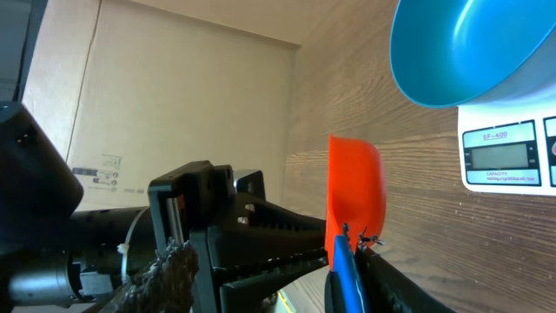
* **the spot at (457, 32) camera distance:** 12 inches.
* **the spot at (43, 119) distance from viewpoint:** 32 inches.
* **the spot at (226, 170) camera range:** 7 inches.
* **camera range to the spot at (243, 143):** 37 inches.
